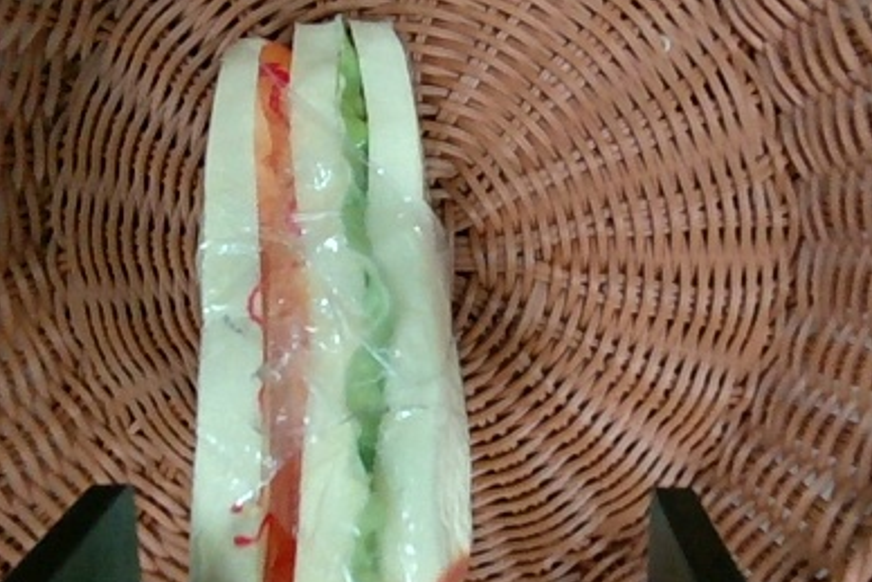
(1) Must the jaws be moved left so they line up with the sandwich?
(A) No
(B) Yes
Solution: (B) Yes
(2) For the TCP to reach the basket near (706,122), what translation is needed in the TCP frame?
(A) 7.8 cm left, then 6.6 cm up, then 8.2 cm forward
(B) 7.8 cm left, then 6.6 cm down, then 8.2 cm forward
(C) 7.8 cm right, then 6.6 cm up, then 8.2 cm forward
(D) 7.8 cm right, then 6.6 cm down, then 8.2 cm forward
Solution: (C) 7.8 cm right, then 6.6 cm up, then 8.2 cm forward
(3) How much should the hand move up or down, in its own frame, to line up with the sandwich?
(A) 2.4 cm up
(B) 2.4 cm down
Solution: (A) 2.4 cm up
